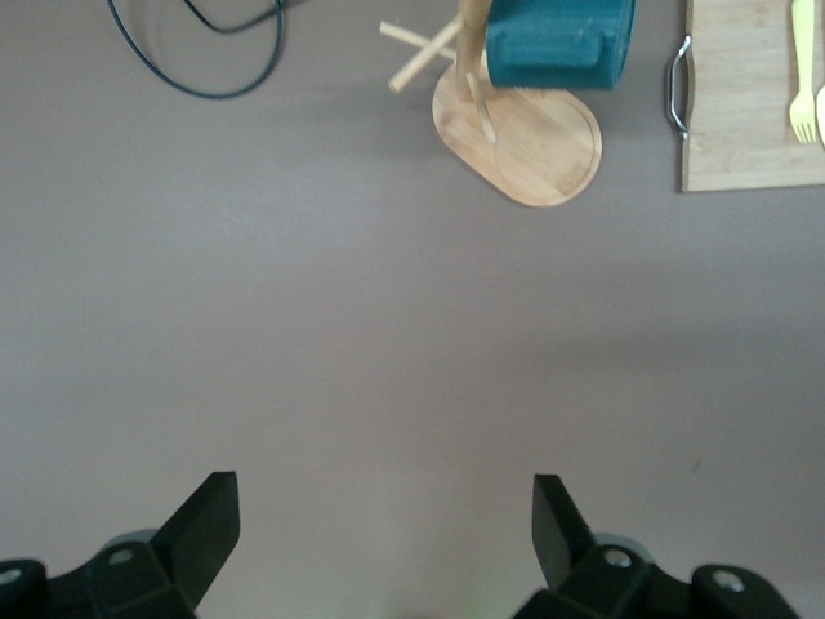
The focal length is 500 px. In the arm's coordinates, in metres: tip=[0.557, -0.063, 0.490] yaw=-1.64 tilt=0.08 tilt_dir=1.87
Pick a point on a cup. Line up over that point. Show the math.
Cup: at (561, 38)
Going straight down, the gripper lands at: (438, 317)
Offset right in the picture ≈ 0.102 m
Offset up in the picture ≈ 0.239 m
Picture right, in the arm's axes = (cos(yaw), sin(yaw)) = (cos(-1.64), sin(-1.64)) = (-0.069, -0.998)
Picture up, in the arm's axes = (-sin(yaw), cos(yaw)) = (0.998, -0.069)
Move = offset right * picture right + offset up * picture up = 0.102 * (-0.069, -0.998) + 0.239 * (0.998, -0.069) = (0.231, -0.118) m
Goal = tip + move = (0.557, -0.063) + (0.231, -0.118) = (0.788, -0.181) m
Length of the move = sqrt(0.231^2 + (-0.118)^2) = 0.259 m
Lined up already (within 0.02 m)? 0.259 >= 0.02, so no
